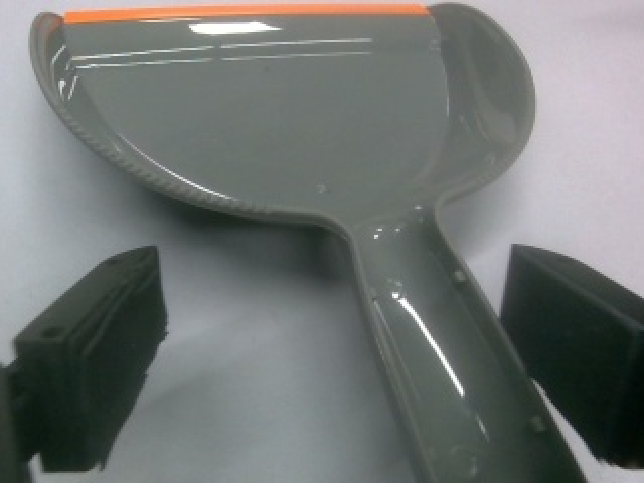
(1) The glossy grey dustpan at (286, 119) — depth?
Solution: approx. 0.173 metres
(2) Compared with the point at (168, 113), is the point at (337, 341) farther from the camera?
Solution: no
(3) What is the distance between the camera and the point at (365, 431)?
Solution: approx. 0.116 metres
